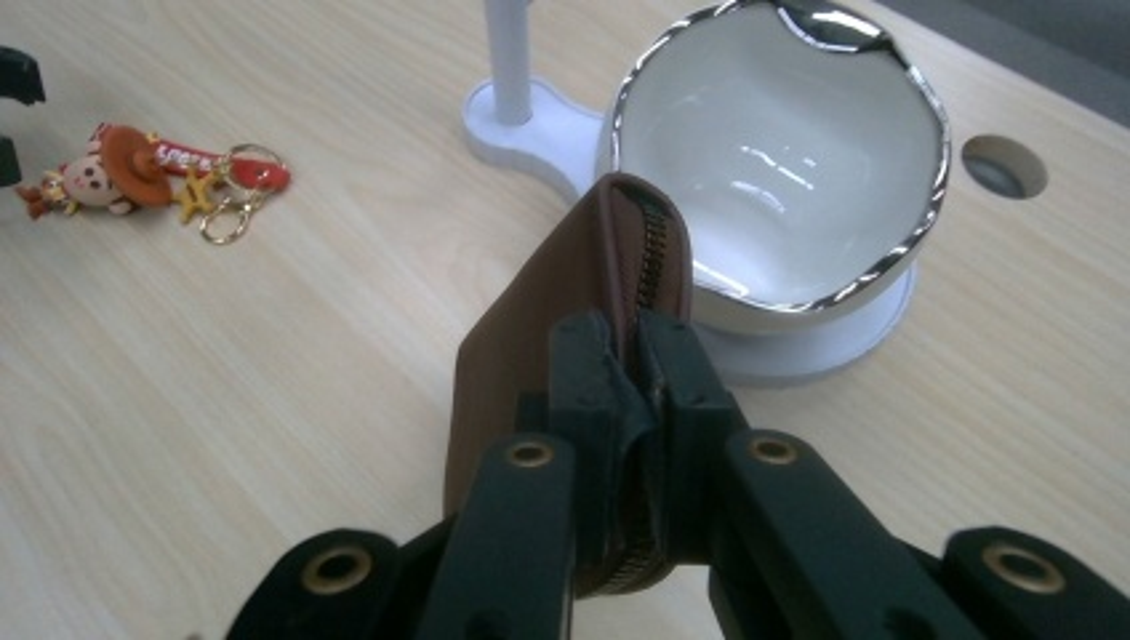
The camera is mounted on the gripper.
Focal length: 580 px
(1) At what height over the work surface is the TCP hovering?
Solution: 15.1 centimetres
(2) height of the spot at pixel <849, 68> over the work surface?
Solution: 10.0 centimetres
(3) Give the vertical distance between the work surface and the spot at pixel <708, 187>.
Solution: 3.3 centimetres
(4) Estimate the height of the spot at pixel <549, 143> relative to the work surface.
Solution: 2.0 centimetres
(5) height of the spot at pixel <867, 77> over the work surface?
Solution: 10.0 centimetres
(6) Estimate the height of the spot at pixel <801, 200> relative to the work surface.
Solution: 4.0 centimetres
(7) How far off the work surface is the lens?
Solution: 25.4 centimetres
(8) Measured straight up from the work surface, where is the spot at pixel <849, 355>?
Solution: 1.5 centimetres
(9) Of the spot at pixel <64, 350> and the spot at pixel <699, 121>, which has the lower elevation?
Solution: the spot at pixel <64, 350>
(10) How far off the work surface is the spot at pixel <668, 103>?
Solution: 7.4 centimetres
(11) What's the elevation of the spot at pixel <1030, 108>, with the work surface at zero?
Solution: 0.0 centimetres
